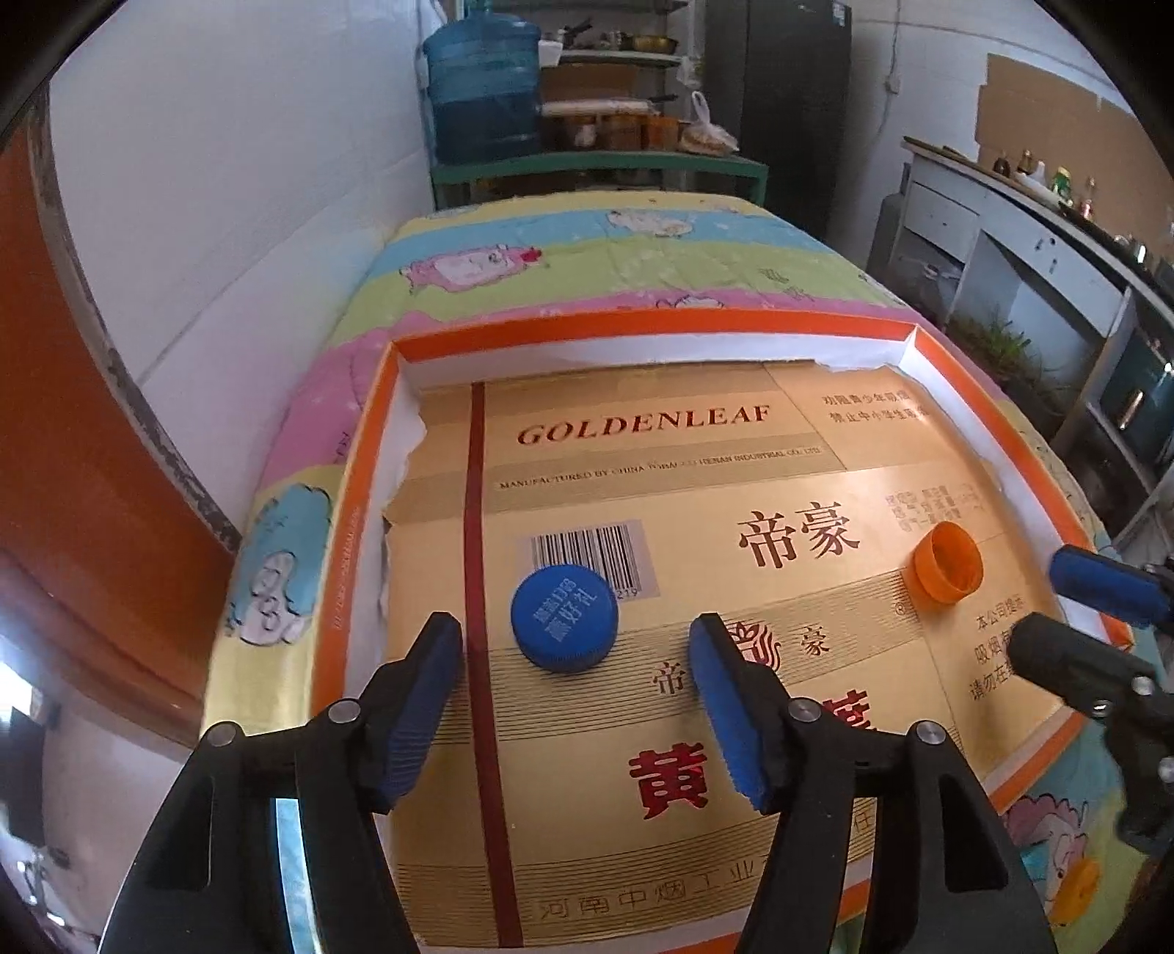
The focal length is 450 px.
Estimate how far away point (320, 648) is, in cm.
9.7
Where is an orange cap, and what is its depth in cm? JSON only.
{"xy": [947, 561], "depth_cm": 12.9}
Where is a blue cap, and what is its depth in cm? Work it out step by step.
Position in the image: (564, 610)
Opposite edges: (511, 618), (618, 618)
Size in pixels = 618 − 511 = 107 px
True size ≈ 2.8 cm
Distance = focal length × true size / size in pixels = 450 × 2.8 / 107 = 11.8 cm
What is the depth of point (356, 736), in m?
0.067
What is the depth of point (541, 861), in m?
0.088
